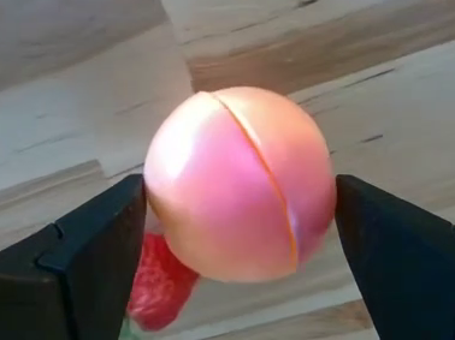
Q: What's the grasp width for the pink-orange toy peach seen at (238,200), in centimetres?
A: 4.8 cm
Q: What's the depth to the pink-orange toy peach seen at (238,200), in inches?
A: 3.6 in
